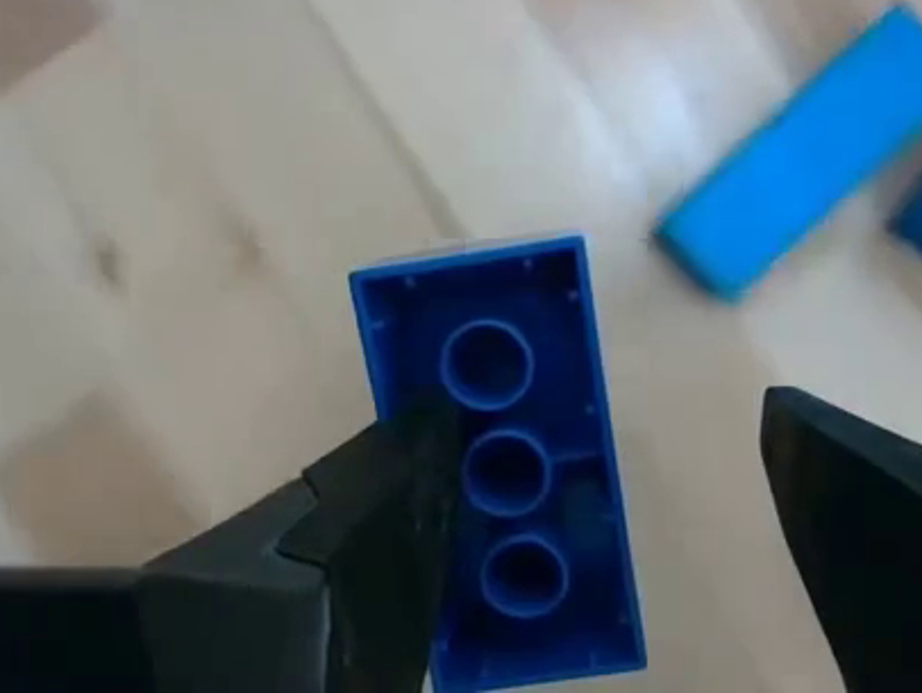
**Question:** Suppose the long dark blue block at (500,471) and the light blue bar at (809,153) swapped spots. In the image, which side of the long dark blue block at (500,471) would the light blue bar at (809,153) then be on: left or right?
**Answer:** Left

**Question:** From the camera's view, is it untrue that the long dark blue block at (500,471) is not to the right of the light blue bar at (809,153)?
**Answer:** No

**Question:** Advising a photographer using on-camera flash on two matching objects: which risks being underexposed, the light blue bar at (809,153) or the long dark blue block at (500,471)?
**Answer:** The light blue bar

